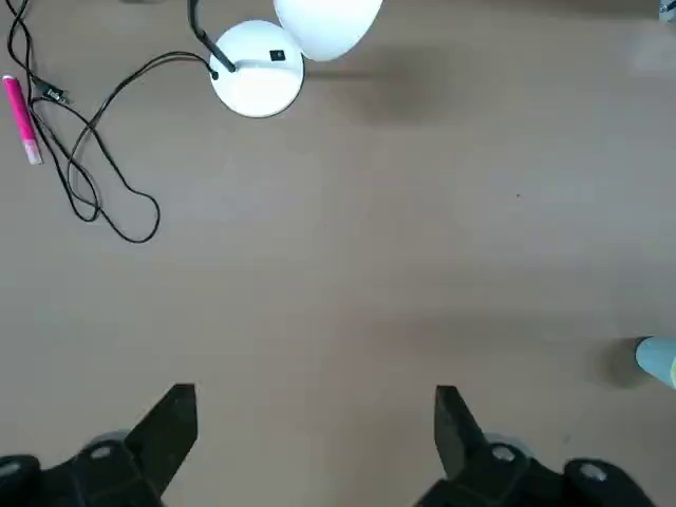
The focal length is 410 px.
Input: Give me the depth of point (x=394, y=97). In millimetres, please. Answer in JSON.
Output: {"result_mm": 616}
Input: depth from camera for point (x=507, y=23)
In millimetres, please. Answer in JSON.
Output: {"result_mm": 607}
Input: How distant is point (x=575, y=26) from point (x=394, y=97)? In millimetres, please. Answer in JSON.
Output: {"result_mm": 289}
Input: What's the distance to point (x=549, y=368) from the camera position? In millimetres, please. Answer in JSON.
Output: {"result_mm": 646}
